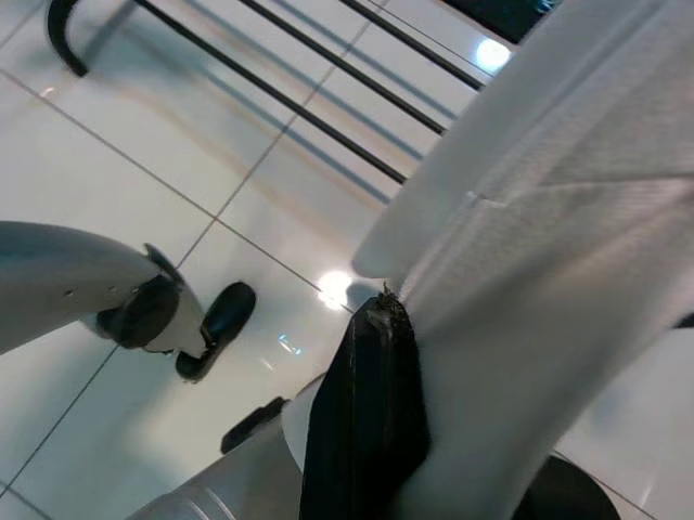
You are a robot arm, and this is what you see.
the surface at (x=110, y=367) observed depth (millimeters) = 763
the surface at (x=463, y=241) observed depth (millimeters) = 81
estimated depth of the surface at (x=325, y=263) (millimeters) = 823
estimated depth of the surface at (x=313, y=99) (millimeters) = 852
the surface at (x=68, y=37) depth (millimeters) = 869
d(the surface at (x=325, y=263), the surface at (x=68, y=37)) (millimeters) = 688
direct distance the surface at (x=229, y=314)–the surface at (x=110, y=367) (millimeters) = 229
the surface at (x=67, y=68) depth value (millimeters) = 863
